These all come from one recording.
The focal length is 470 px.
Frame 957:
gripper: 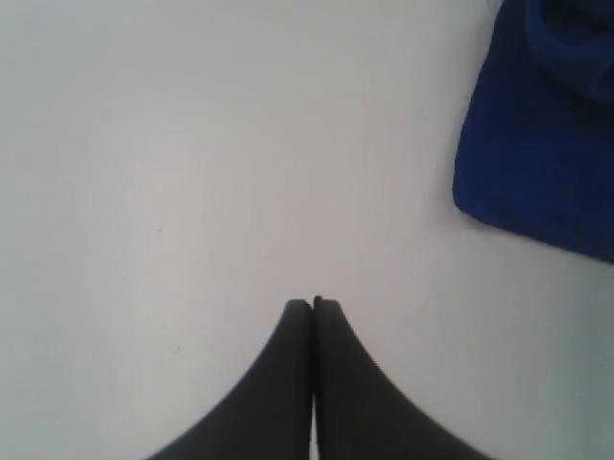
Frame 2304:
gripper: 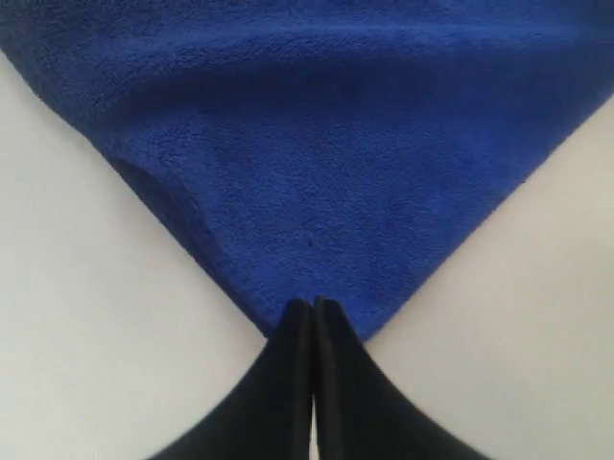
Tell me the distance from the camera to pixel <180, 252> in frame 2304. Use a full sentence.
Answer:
Measured from the camera, pixel <180, 252> in frame 2304 is 181 mm away.
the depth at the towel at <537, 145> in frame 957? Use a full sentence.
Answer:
The camera depth at the towel at <537, 145> in frame 957 is 329 mm.
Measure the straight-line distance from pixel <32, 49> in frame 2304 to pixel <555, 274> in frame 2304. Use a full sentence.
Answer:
The segment joining pixel <32, 49> in frame 2304 and pixel <555, 274> in frame 2304 has a length of 246 mm.
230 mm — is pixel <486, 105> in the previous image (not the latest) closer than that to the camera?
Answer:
No
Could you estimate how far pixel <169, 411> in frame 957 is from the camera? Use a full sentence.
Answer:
Pixel <169, 411> in frame 957 is at a depth of 328 mm.
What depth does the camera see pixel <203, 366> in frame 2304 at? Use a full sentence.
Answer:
Along the camera's viewing axis, pixel <203, 366> in frame 2304 is 181 mm out.
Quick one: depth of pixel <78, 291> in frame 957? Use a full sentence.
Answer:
From where the picture was taken, pixel <78, 291> in frame 957 is about 334 mm away.
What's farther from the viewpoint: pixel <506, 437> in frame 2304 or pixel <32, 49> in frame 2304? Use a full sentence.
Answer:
Comparing pixel <32, 49> in frame 2304 and pixel <506, 437> in frame 2304, the more distant object is pixel <506, 437> in frame 2304.
